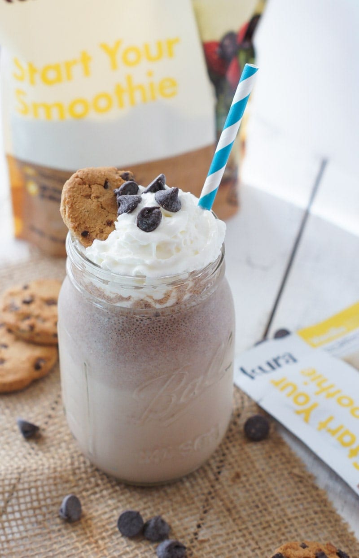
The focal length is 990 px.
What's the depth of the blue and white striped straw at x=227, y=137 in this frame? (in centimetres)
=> about 44.9 cm
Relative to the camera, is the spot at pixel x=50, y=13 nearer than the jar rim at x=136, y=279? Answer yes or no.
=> no
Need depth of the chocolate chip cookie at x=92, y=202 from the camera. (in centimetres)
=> about 46.3 cm
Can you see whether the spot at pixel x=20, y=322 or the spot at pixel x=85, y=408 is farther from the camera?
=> the spot at pixel x=20, y=322
